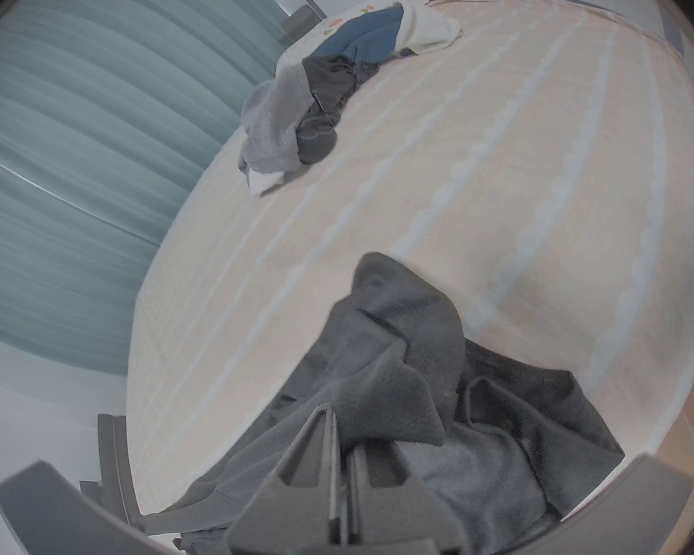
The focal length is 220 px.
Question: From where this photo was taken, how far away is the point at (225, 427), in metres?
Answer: 0.203 metres

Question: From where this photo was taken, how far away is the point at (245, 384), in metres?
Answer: 0.208 metres

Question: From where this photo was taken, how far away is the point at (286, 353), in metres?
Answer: 0.192 metres

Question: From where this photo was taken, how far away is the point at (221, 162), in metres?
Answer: 0.727 metres

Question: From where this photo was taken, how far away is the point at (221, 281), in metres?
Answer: 0.320 metres

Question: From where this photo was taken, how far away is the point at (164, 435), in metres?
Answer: 0.291 metres

